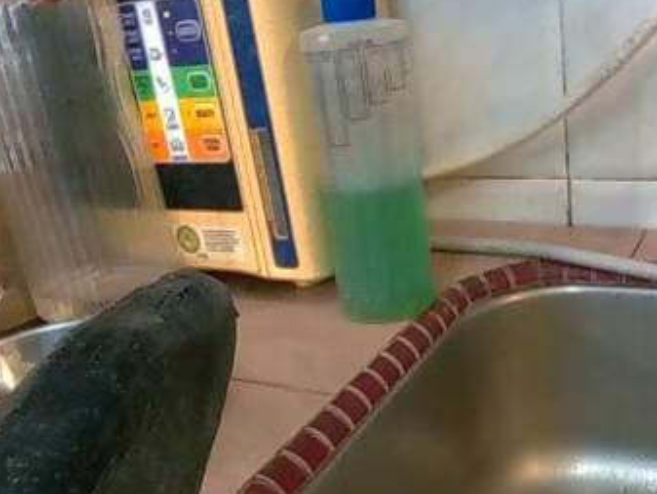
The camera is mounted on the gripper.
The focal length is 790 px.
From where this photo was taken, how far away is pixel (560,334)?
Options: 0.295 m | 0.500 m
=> 0.500 m
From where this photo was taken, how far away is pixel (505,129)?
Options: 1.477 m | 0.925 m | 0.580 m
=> 0.580 m
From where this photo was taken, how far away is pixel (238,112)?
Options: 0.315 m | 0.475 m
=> 0.475 m
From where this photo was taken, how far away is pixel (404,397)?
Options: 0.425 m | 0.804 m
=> 0.425 m
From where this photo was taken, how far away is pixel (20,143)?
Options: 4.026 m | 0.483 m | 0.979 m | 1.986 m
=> 0.483 m
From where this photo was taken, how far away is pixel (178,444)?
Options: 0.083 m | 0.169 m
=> 0.083 m
